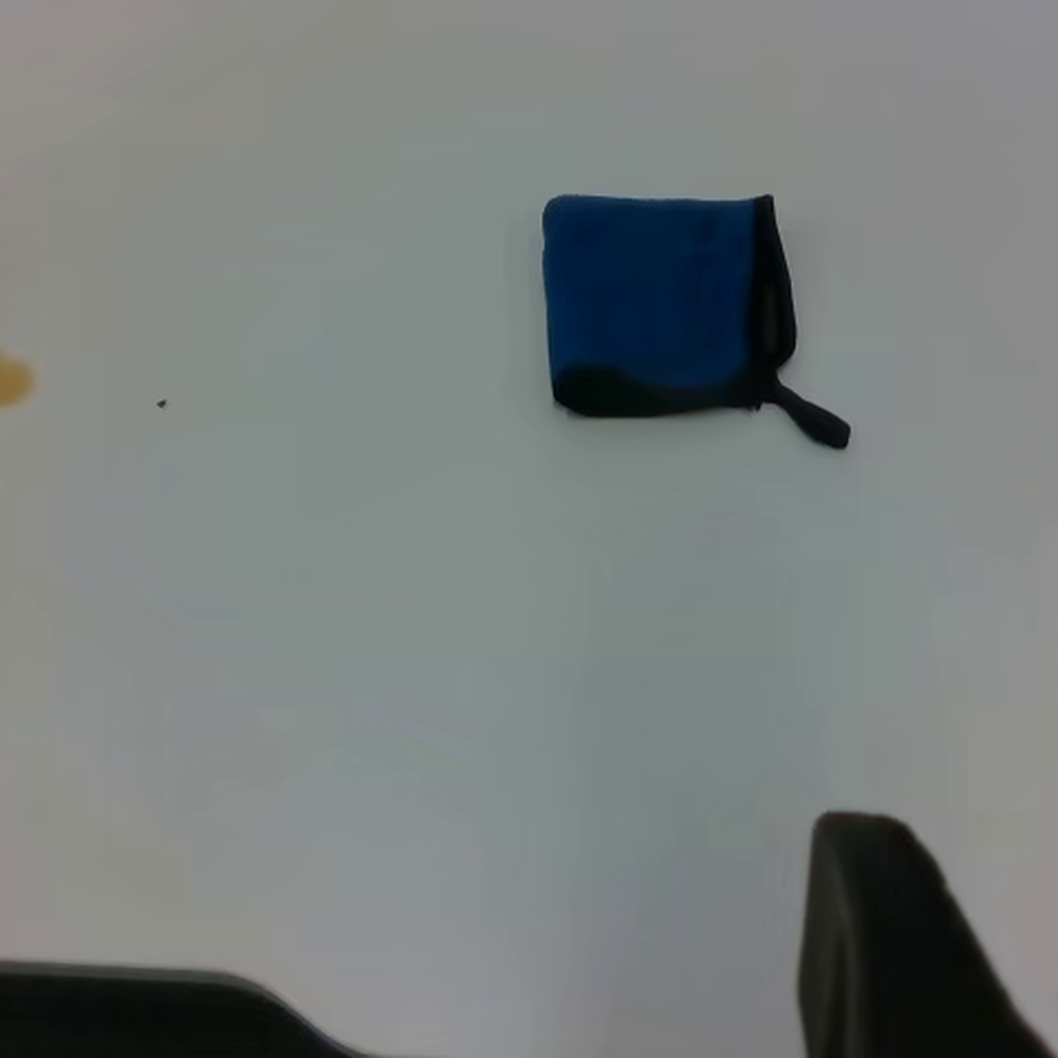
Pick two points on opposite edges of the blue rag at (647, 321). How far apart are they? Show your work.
Real span ≈ 10.9 cm
Edges: (547, 321), (794, 321)
Span in pixels = 794 - 547 = 247 px
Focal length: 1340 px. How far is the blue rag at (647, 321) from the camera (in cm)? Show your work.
Distance = focal length × real span / span in pixels = 1340 × 10.9 / 247 = 59.1 cm
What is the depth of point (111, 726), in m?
0.511
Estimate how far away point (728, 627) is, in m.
0.528
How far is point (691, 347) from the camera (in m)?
0.585
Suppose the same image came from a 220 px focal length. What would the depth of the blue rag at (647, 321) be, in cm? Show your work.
Distance = focal length × real span / span in pixels = 220 × 10.9 / 247 = 9.7 cm
